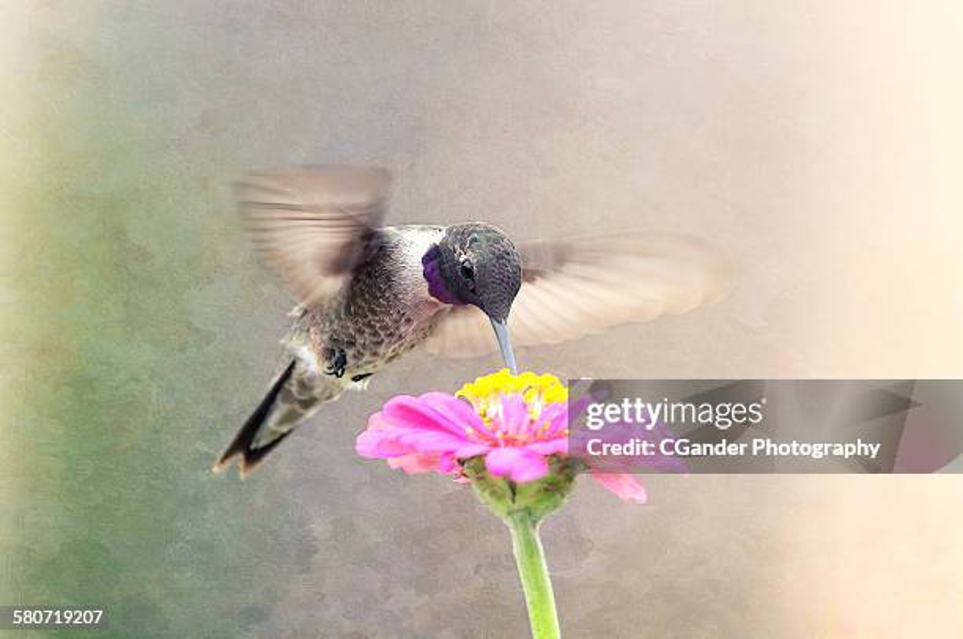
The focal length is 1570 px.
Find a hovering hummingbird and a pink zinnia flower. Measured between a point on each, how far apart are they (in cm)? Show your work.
Hovering hummingbird: at (431, 290), depth ≈ 32.8 cm
Pink zinnia flower: at (483, 430), depth ≈ 23.6 cm
Offset in the image plane ≈ 2.5 cm
Depth offset = 32.8 − 23.6 = 9.2 cm
Straight-line distance = √(offset in the image plane² + depth offset²) = √(2.5² + 9.2²) = 9.5 cm
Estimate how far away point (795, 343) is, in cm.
48.9
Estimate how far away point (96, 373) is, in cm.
47.6
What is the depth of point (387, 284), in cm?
33.1
